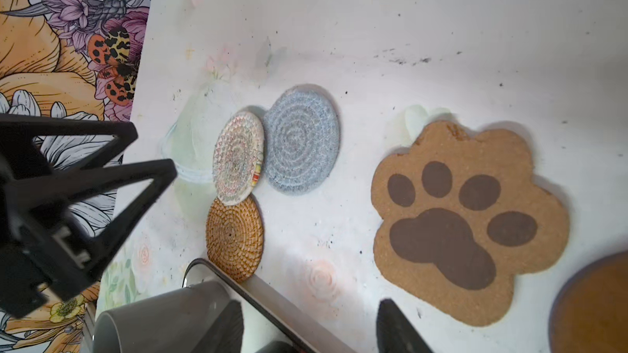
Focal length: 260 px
Determine if the pale multicoloured woven coaster at (237, 155) is positioned left of the end effector. Answer: Yes
Where does the brown paw-shaped coaster at (473, 227) sit, left or right, with respect to the gripper? Answer: Right
Would the gripper still be short of the grey woven round at (302, 129) after advancing 30 centimetres in the direction it points? Answer: No
How much approach distance remains between the fingertips and the pale multicoloured woven coaster at (237, 155)? Answer: About 23 centimetres
